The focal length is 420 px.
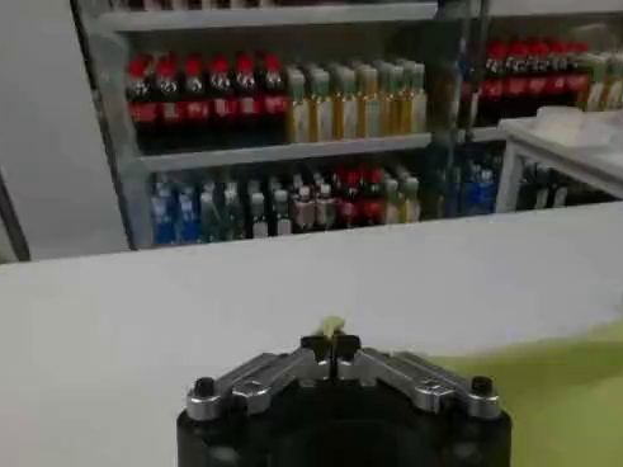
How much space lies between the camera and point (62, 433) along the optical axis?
294mm

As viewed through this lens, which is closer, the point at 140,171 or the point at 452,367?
the point at 452,367

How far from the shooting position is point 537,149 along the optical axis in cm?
108.1

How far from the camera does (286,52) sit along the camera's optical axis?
143.4 centimetres

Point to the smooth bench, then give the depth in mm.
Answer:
(89, 344), 381 mm

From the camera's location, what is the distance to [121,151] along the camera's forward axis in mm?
1112

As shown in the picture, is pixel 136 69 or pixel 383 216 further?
pixel 383 216

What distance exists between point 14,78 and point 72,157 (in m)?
0.342

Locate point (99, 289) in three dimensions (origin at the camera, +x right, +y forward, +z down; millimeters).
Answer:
(-237, 462, 63)

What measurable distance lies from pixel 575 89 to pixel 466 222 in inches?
43.76

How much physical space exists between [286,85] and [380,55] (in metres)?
0.479

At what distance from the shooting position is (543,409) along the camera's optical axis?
30.1 centimetres

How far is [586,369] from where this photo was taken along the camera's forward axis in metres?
0.332

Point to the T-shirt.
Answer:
(608, 382)

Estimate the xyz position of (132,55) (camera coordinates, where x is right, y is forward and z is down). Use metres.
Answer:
(-0.580, 1.348, -0.578)

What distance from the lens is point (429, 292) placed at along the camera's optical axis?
0.442 metres

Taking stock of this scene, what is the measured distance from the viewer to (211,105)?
46.15 inches

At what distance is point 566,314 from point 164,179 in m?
1.338
